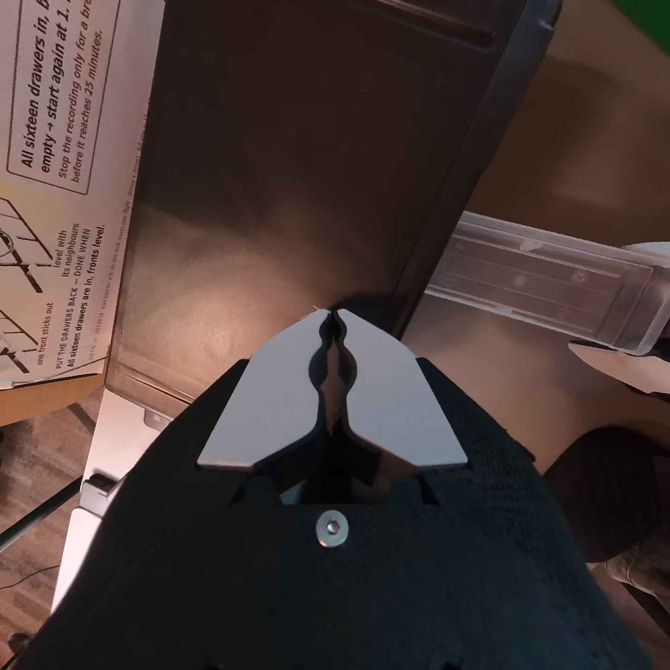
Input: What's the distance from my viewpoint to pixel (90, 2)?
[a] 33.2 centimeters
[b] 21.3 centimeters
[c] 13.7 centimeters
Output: [c] 13.7 centimeters
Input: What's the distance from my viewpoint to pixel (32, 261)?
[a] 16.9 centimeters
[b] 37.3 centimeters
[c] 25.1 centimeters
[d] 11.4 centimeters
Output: [a] 16.9 centimeters
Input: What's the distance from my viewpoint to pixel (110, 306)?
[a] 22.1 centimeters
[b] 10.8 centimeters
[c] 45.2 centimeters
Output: [a] 22.1 centimeters
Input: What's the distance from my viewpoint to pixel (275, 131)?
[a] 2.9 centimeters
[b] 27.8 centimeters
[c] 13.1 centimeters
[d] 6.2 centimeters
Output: [c] 13.1 centimeters
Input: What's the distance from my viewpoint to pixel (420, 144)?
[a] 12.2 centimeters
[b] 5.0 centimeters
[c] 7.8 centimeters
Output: [a] 12.2 centimeters
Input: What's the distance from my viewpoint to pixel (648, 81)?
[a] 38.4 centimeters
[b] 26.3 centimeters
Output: [b] 26.3 centimeters
